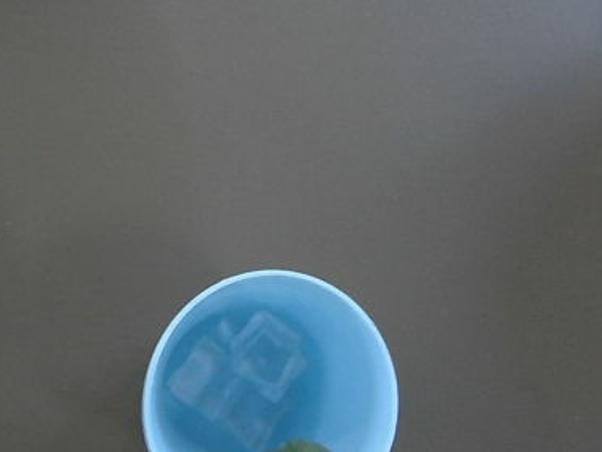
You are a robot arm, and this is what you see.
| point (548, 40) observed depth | 0.363 m |
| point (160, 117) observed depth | 0.310 m |
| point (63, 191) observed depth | 0.295 m |
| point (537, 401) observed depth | 0.334 m |
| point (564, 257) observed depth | 0.347 m |
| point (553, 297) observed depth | 0.343 m |
